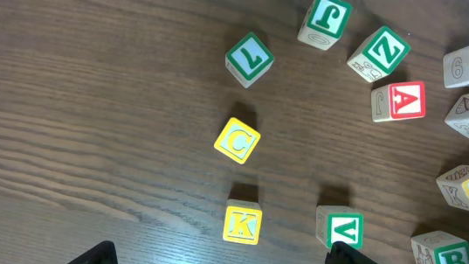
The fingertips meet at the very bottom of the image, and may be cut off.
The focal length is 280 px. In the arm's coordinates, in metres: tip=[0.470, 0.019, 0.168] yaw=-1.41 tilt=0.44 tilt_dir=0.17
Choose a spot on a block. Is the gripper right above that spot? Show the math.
Block: pixel (441, 250)
Where the gripper would land: (219, 190)
Offset right in the image ~ 0.188 m
Offset up in the image ~ -0.046 m
Image right, in the arm's axes = (cos(yaw), sin(yaw)) = (cos(-1.41), sin(-1.41)) = (0.160, -0.987)
Image up, in the arm's axes = (-sin(yaw), cos(yaw)) = (0.987, 0.160)
Move = offset right * image right + offset up * image up = 0.188 * (0.160, -0.987) + (-0.046) * (0.987, 0.160) = (-0.015, -0.193) m
Goal = tip + move = (0.470, 0.019) + (-0.015, -0.193) = (0.455, -0.174) m
Distance to move = sqrt((-0.015)**2 + (-0.193)**2) = 0.194 m
Lined up (within 0.02 m)? 0.194 >= 0.02, so no
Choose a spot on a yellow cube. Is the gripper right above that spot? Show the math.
Yellow cube: pixel (239, 136)
Where the gripper would land: (219, 190)
Offset right in the image ~ 0.017 m
Offset up in the image ~ 0.049 m
Image right, in the arm's axes = (cos(yaw), sin(yaw)) = (cos(-1.41), sin(-1.41)) = (0.160, -0.987)
Image up, in the arm's axes = (-sin(yaw), cos(yaw)) = (0.987, 0.160)
Move = offset right * image right + offset up * image up = 0.017 * (0.160, -0.987) + 0.049 * (0.987, 0.160) = (0.051, -0.009) m
Goal = tip + move = (0.470, 0.019) + (0.051, -0.009) = (0.521, 0.010) m
Distance to move = sqrt(0.051**2 + (-0.009)**2) = 0.052 m
Lined up (within 0.02 m)? 0.052 >= 0.02, so no
